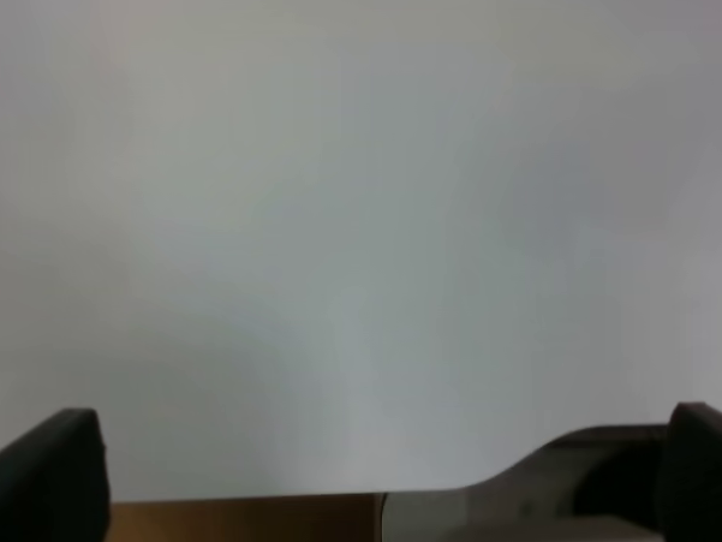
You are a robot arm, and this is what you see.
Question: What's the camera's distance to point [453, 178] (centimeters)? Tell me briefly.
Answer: About 26.8 centimeters from the camera.

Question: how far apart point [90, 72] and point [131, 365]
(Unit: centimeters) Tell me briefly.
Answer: Best guess: 10.3 centimeters.

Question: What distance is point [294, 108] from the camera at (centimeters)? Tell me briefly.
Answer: About 26.0 centimeters from the camera.

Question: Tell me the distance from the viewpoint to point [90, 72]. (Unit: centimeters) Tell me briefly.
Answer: Close to 25.2 centimeters.

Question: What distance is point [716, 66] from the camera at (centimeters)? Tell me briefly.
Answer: Approximately 27.1 centimeters.

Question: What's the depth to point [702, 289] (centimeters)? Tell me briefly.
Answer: Depth: 28.3 centimeters.

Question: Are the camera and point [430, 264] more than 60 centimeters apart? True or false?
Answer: False.

